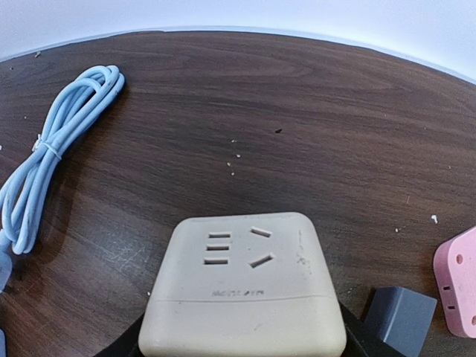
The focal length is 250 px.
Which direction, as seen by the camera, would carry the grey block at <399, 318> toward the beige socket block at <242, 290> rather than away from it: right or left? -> left
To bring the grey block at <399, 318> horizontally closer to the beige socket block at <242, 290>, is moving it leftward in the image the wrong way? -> no
